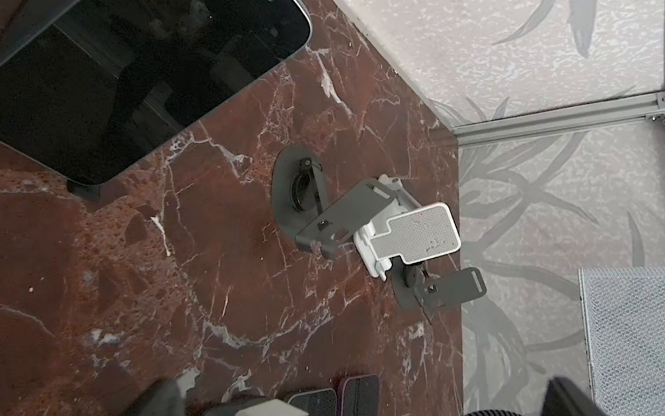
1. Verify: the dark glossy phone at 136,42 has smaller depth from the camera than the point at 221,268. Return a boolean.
True
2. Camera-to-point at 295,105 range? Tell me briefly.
The point at 295,105 sits about 42.4 cm away.
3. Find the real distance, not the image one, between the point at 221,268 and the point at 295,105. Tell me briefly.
I'd say 16.3 cm.
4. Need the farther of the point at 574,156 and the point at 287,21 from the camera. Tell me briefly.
The farther one is the point at 574,156.
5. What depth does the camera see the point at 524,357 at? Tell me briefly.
It's about 75.9 cm away.
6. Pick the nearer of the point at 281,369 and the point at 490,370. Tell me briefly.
The point at 281,369, it seems.
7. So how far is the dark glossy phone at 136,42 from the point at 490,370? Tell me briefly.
~76.8 cm
